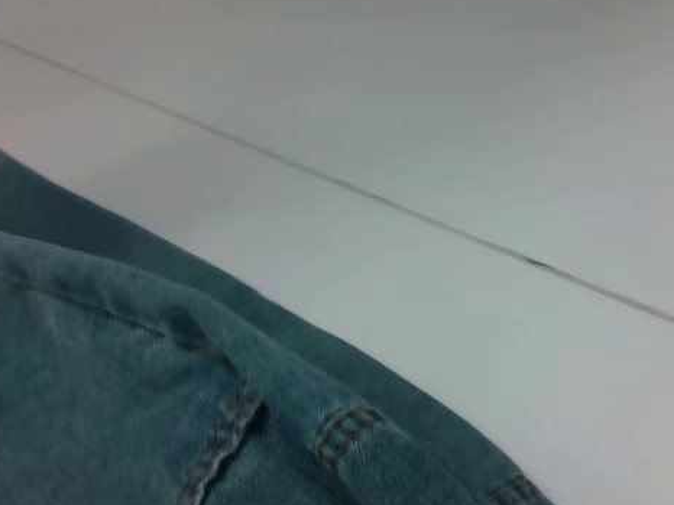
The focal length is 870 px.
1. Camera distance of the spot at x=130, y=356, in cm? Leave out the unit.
41.4
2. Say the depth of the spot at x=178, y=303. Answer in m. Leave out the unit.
0.430
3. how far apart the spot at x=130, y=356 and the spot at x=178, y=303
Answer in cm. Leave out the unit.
3.5
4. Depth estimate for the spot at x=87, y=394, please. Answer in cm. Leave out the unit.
39.9
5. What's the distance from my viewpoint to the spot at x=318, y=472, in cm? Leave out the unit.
35.2
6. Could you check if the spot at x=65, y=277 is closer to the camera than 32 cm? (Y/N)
N
